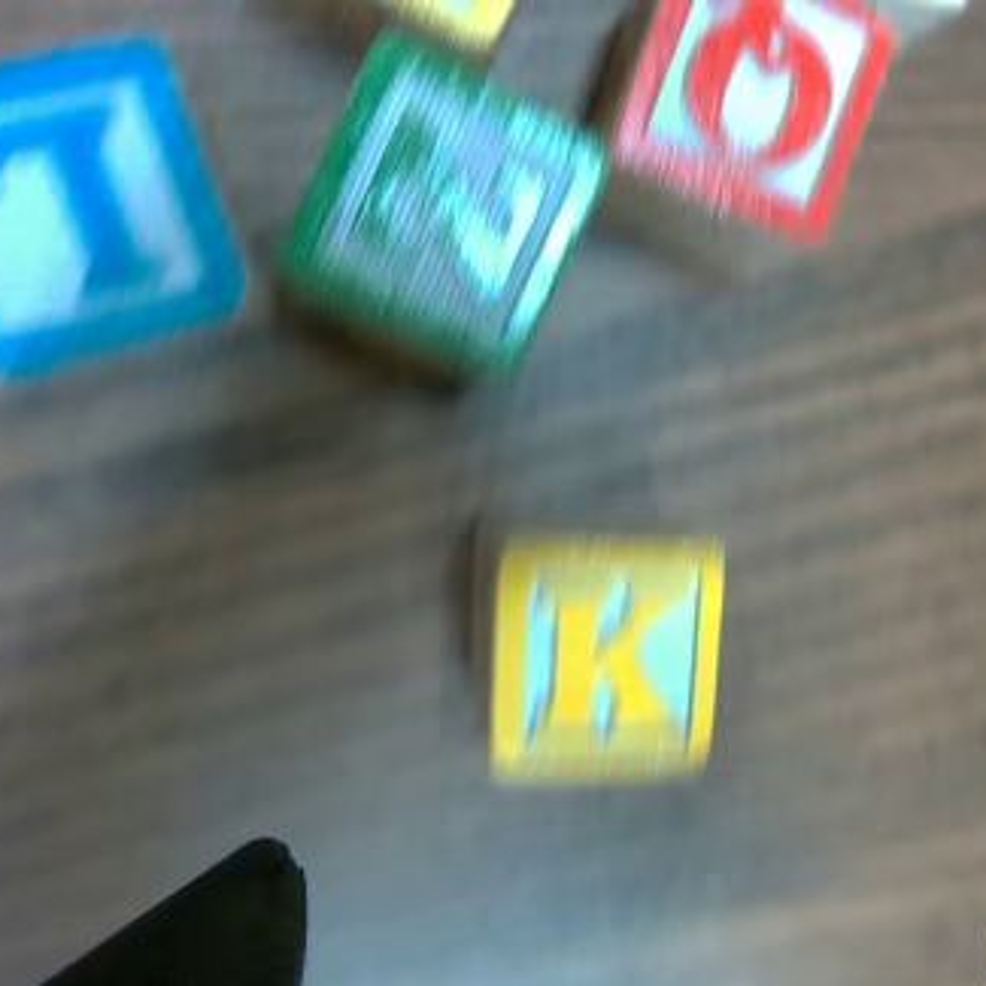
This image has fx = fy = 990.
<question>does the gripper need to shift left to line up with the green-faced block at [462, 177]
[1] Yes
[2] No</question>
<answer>[1] Yes</answer>
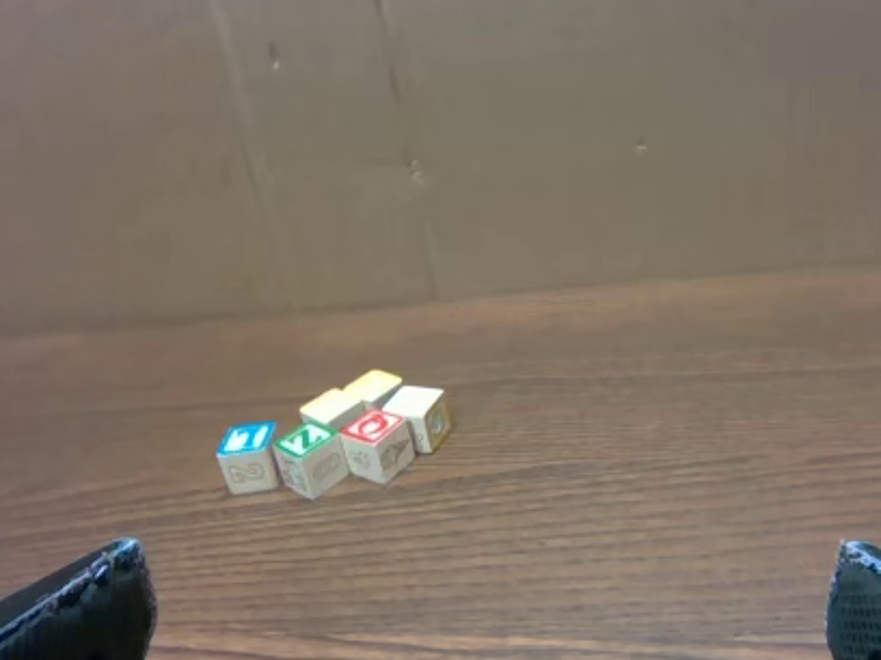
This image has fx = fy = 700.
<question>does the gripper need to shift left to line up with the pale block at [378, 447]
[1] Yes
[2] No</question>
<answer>[1] Yes</answer>
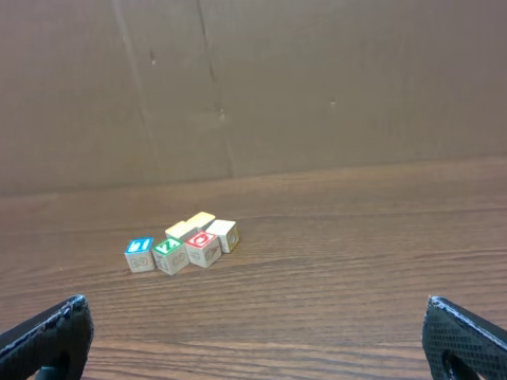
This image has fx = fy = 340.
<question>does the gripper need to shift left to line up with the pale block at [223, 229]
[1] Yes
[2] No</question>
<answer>[1] Yes</answer>
